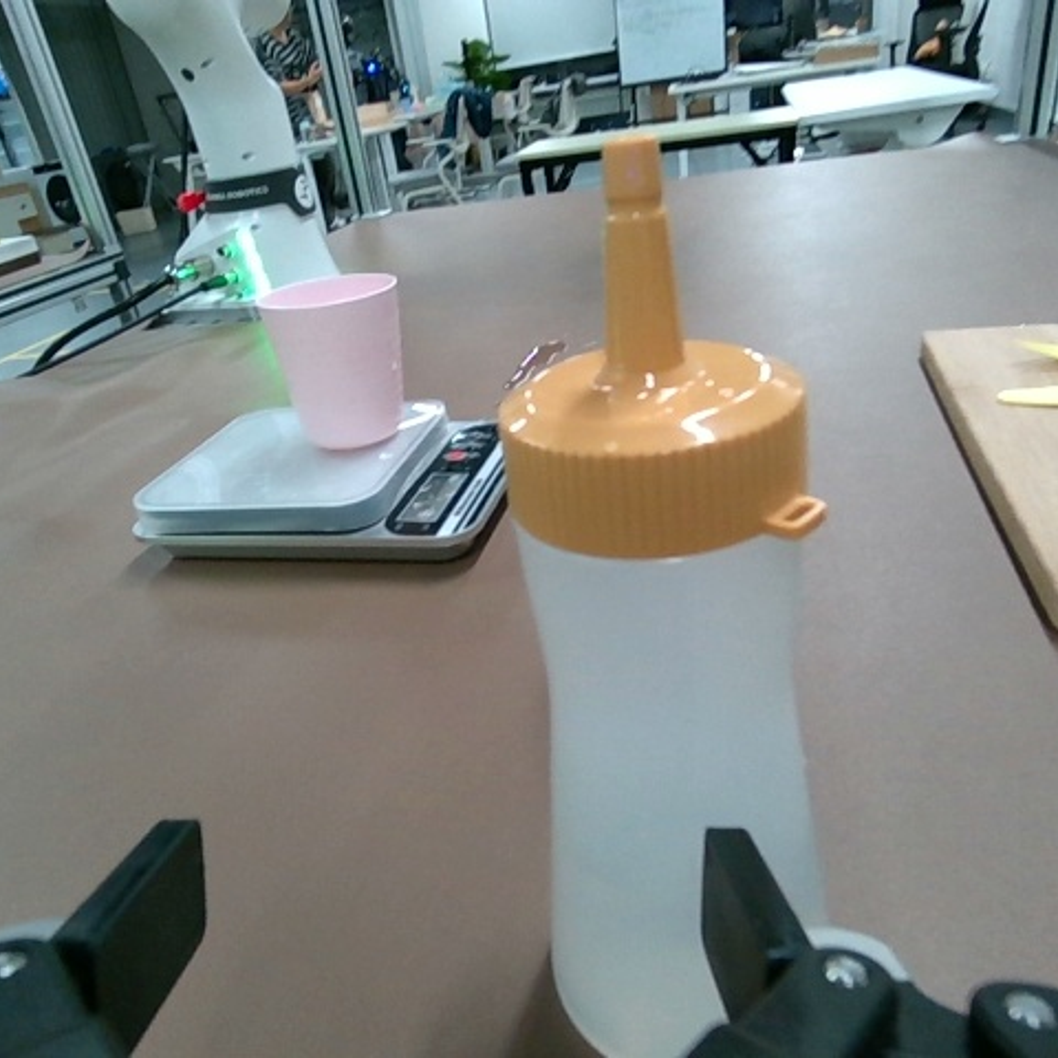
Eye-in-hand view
Question: How wide must the gripper open to fit around the pink cup? Give it in cm.
Answer: 6.0 centimeters wide.

Question: how far away is the bottle at (655, 446) from the camera in this shot
Give it in cm.
Answer: The camera is 12.5 centimeters from the bottle at (655, 446).

Question: Checking: how far is the bottle at (655, 446) from the pink cup at (331, 325)? Give it in cm.
Answer: 33.6 centimeters

Question: Please report the distance between the lens and the pink cup. Give it in cm.
Answer: Around 42.8 centimeters.

